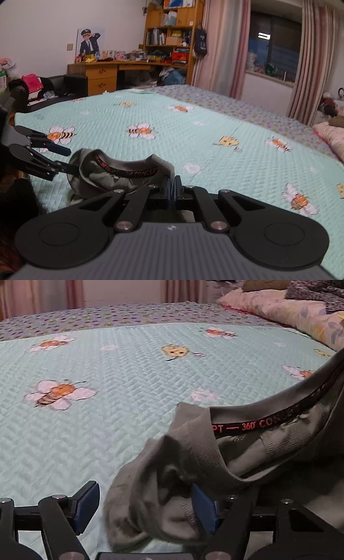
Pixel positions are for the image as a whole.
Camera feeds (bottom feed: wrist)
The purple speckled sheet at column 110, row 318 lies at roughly 42.9 in from the camera.
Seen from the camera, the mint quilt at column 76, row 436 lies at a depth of 12.3 in.
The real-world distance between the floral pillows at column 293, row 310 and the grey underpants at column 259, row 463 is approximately 46.8 in.
